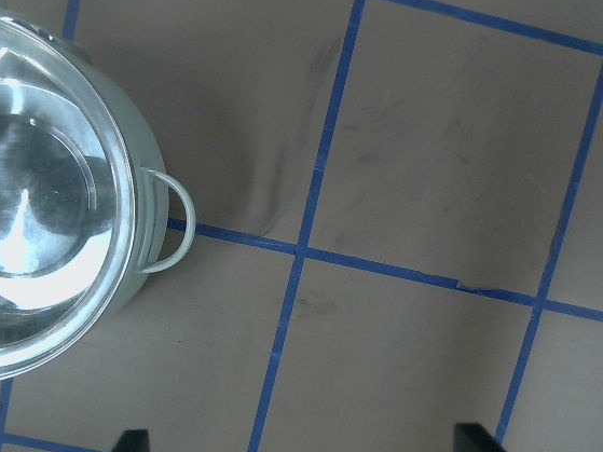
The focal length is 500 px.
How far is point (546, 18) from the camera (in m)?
0.447
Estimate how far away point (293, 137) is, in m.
0.451
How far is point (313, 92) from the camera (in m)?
0.447
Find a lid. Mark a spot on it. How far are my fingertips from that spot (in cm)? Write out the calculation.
Where the fingertips would meet: pixel (298, 437), depth: about 16.0 cm
Lid: pixel (22, 221), depth: about 38.1 cm
Ahead = object depth - fingertip depth = 38.1 - 16.0 = 22.1 cm
Right of the fingertips: about -19.6 cm
Down from the fingertips: about -8.2 cm
Straight-line distance = sqrt(ahead^2 + right^2 + down^2) = sqrt(22.1^2 + (-19.6)^2 + (-8.2)^2) = 30.7 cm
